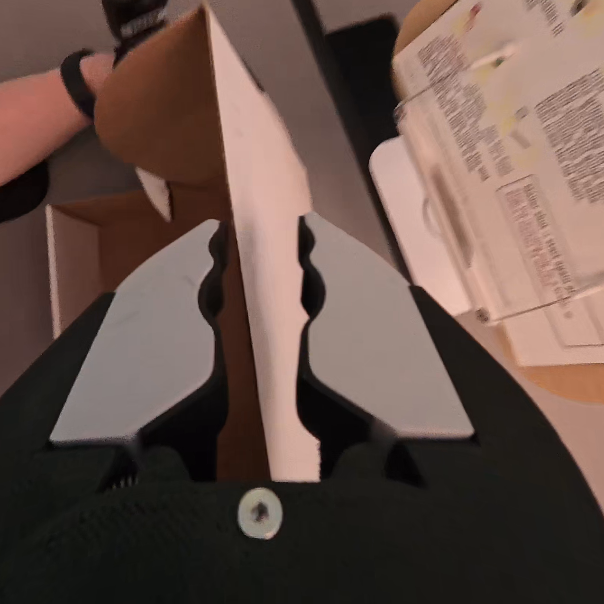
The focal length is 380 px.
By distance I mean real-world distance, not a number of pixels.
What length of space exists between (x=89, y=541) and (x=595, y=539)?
66mm

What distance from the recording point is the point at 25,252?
418 millimetres

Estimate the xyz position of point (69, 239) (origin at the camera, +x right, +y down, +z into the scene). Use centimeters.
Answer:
(-23.9, -6.7, 36.1)

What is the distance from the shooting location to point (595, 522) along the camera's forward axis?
62 millimetres

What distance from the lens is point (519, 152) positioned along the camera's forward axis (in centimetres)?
28.1

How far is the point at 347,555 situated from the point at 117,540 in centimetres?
2.8

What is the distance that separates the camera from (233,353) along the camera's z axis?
31.9 centimetres

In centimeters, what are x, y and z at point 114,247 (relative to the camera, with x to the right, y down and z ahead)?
(-22.1, -6.8, 42.0)

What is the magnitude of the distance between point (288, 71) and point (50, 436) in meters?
0.509

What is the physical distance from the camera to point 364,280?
0.326 ft

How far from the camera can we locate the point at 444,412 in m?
0.073

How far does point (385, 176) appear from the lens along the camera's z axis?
47.0 centimetres

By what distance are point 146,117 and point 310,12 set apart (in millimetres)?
376

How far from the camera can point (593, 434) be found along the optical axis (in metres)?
0.508

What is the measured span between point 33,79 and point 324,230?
39.8cm

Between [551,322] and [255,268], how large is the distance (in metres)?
0.258

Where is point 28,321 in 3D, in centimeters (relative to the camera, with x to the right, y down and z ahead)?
(-32.0, 1.8, 42.0)

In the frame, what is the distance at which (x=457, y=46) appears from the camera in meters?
0.283
